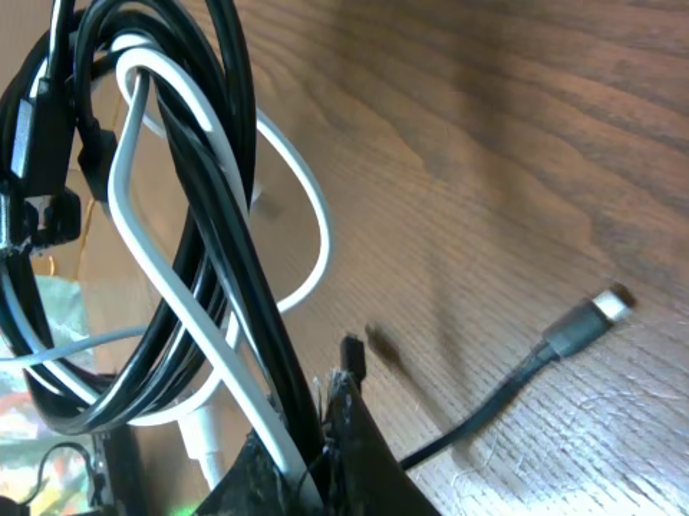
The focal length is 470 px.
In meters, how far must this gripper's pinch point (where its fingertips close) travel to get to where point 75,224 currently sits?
0.098

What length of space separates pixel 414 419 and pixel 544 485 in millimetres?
57

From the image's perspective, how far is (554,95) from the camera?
0.563 ft

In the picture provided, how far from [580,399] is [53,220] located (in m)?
0.172

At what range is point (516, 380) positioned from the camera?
16.9 cm

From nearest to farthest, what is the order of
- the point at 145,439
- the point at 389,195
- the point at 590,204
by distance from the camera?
the point at 590,204 → the point at 389,195 → the point at 145,439

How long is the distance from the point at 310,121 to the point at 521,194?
0.512ft

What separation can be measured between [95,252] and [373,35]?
64.5cm

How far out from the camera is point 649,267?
0.143 m

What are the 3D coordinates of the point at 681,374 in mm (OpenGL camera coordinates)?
(91, -32, -134)

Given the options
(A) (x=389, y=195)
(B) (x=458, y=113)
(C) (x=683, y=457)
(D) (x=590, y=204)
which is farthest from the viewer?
(A) (x=389, y=195)

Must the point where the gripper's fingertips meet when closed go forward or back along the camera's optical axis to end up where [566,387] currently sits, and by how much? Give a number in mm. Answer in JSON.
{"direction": "forward", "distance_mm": 61}

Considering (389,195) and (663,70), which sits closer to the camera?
(663,70)

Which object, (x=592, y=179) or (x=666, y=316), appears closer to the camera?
(x=666, y=316)

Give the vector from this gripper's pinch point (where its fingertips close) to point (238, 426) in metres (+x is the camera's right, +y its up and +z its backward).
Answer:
(-0.063, -0.079, -0.215)

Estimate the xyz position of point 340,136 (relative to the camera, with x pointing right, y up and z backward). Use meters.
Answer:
(-0.003, 0.069, -0.265)

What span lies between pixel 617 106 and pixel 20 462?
1.252 meters

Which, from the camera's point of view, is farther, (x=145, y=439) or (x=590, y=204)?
(x=145, y=439)

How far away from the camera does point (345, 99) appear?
266mm

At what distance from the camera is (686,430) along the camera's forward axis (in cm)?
13.2

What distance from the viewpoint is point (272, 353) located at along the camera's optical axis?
0.073 metres

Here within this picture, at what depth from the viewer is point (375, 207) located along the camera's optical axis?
23.5 centimetres

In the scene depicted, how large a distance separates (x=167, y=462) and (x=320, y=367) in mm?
234

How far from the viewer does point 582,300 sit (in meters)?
0.156

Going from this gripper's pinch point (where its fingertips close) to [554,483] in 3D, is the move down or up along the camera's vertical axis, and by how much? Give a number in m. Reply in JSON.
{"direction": "down", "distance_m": 0.038}

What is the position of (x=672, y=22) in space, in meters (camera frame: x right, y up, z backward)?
(0.097, 0.071, -0.147)

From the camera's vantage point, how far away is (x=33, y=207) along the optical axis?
0.124 m
